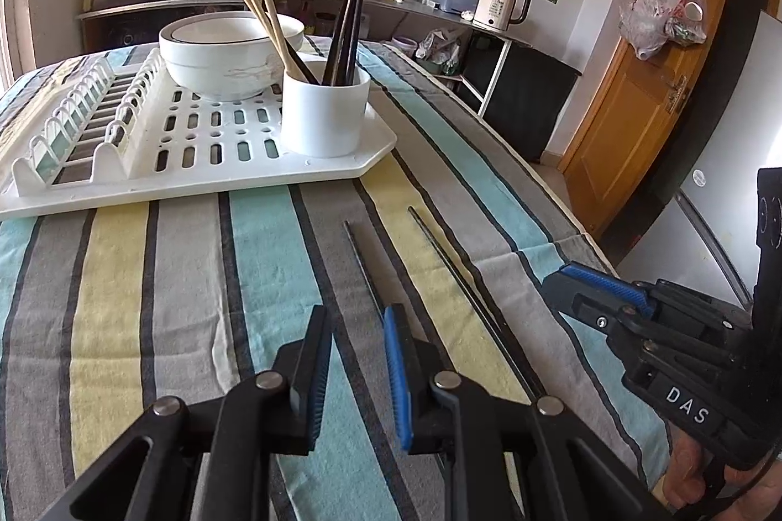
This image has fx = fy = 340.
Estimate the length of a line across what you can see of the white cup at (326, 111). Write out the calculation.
Actual span ≈ 6.4 cm
Endpoints: (281, 109), (364, 114)
Span in pixels = √((364 - 281)² + (114 - 109)²) = 83 px
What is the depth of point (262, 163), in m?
0.24
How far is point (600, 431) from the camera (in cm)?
14.3
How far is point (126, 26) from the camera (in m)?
0.96
